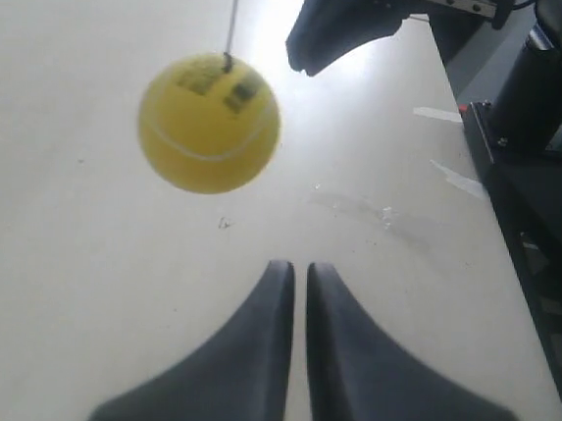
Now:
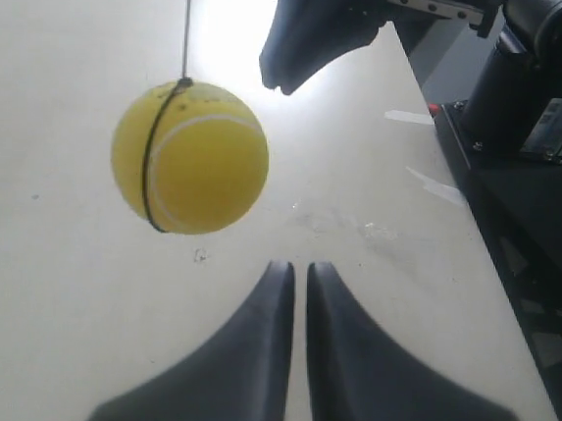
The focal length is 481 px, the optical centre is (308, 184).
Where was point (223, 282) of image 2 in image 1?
[244, 248]
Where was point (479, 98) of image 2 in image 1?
[506, 95]
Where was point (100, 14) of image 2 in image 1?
[151, 6]
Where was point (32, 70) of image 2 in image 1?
[87, 52]
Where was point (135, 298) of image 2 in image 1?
[164, 255]
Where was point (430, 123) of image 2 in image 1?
[458, 120]
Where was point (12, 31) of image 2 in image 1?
[71, 18]
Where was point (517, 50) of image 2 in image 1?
[545, 47]
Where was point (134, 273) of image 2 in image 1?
[164, 233]
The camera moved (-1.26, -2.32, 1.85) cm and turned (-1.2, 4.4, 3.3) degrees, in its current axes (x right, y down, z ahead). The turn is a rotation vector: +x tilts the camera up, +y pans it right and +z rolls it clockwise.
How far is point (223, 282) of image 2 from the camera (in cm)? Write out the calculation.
Match in image 1: (244, 248)
Lens distortion: small
Corrected for the turn = (244, 248) rotated by (1.2, -4.4, -3.3) degrees = (210, 243)
Shift in y = 243 − 282 = -39 px
Pixels from centre = 243 − 184 = 59 px
Depth = (focal length × move down − pixels from centre × move ahead) ÷ shift = (481 × (-2.32) − 59 × 1.85) ÷ (-39) = (-1115.92 − 109.15) ÷ (-39) = -1225.07 ÷ (-39) = 31.4 cm
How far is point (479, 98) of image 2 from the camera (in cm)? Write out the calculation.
Match in image 1: (506, 95)
Lens distortion: small
Corrected for the turn = (506, 95) rotated by (1.2, -4.4, -3.3) degrees = (459, 77)
Shift in y = 77 − 98 = -21 px
Pixels from centre = 77 − 184 = -107 px
Depth = (focal length × move down − pixels from centre × move ahead) ÷ shift = (481 × (-2.32) − (-107) × 1.85) ÷ (-21) = (-1115.92 − (-197.95)) ÷ (-21) = -917.97 ÷ (-21) = 43.7 cm
